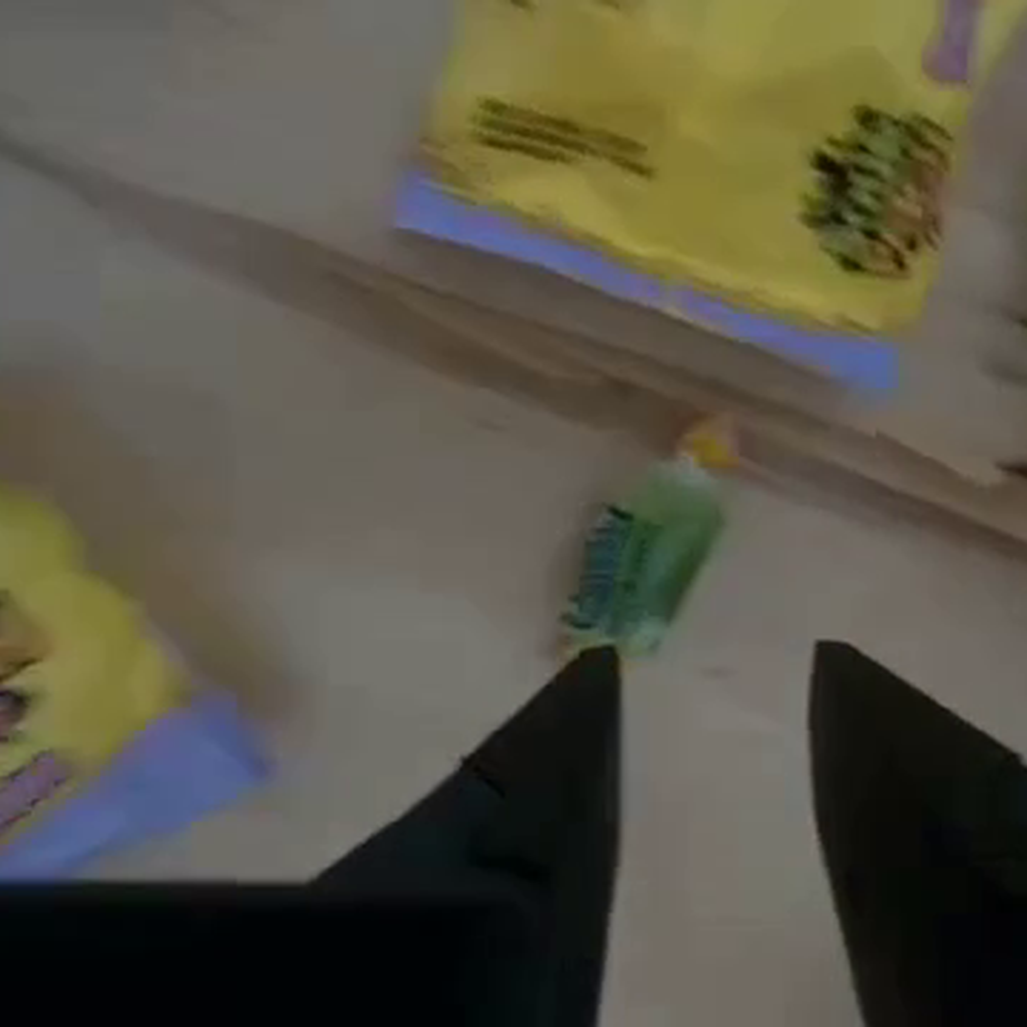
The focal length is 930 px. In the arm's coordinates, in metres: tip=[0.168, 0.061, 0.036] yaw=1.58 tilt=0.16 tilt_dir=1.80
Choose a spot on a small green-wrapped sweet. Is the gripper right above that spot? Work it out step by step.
Small green-wrapped sweet: at (646, 552)
Where the gripper would land: (632, 547)
Offset right in the picture ~ 0.003 m
Offset up in the picture ~ 0.000 m
Picture right, in the arm's axes = (cos(yaw), sin(yaw)) = (cos(1.58), sin(1.58)) = (-0.009, 1.000)
Picture up, in the arm's axes = (-sin(yaw), cos(yaw)) = (-1.000, -0.009)
Move = offset right * picture right + offset up * picture up = 0.003 * (-0.009, 1.000) + 0.000 * (-1.000, -0.009) = (0.000, 0.003) m
New position = tip + move = (0.168, 0.061) + (0.000, 0.003) = (0.168, 0.064) m
Distance to move = sqrt(0.000**2 + 0.003**2) = 0.003 m
Lined up (within 0.02 m)? 0.003 < 0.02, so yes
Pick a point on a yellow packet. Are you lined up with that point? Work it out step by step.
Yellow packet: at (688, 144)
Where the gripper would land: (632, 547)
Offset right in the picture ~ 0.008 m
Offset up in the picture ~ 0.061 m
Picture right, in the arm's axes = (cos(yaw), sin(yaw)) = (cos(1.58), sin(1.58)) = (-0.009, 1.000)
Picture up, in the arm's axes = (-sin(yaw), cos(yaw)) = (-1.000, -0.009)
Move = offset right * picture right + offset up * picture up = 0.008 * (-0.009, 1.000) + 0.061 * (-1.000, -0.009) = (-0.061, 0.007) m
New position = tip + move = (0.168, 0.061) + (-0.061, 0.007) = (0.107, 0.068) m
Distance to move = sqrt((-0.061)**2 + 0.007**2) = 0.061 m
Lined up (within 0.02 m)? 0.061 >= 0.02, so no
